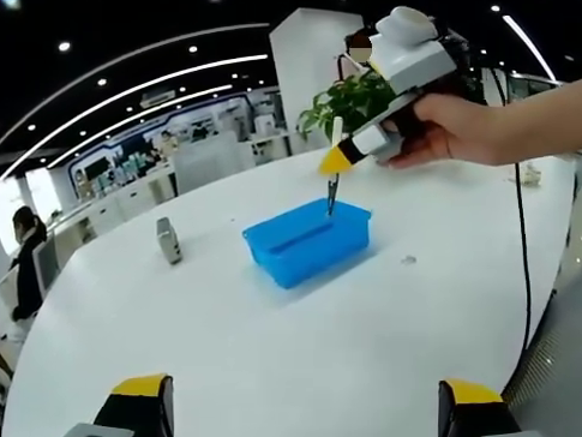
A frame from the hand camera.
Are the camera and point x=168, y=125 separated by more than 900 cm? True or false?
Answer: False.
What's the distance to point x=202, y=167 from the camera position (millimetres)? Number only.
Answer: 1605
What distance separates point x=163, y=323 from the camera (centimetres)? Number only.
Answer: 30.9
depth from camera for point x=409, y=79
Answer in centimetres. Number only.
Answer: 17.3
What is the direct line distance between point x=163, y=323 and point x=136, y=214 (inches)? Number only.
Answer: 94.3
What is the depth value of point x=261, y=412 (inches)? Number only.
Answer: 6.8
